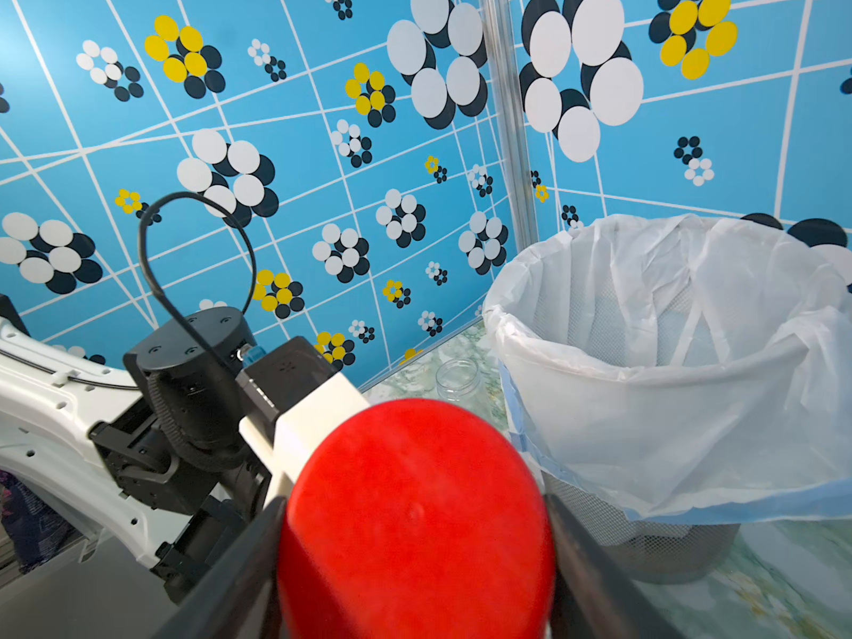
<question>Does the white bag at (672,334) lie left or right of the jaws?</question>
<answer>right</answer>
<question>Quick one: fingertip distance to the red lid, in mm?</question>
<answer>21</answer>
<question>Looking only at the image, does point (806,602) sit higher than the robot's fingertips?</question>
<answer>no</answer>
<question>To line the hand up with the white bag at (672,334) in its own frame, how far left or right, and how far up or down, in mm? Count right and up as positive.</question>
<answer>[287, -104]</answer>
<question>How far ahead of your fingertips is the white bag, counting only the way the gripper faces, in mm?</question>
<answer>276</answer>
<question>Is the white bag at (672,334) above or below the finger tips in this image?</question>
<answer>above</answer>
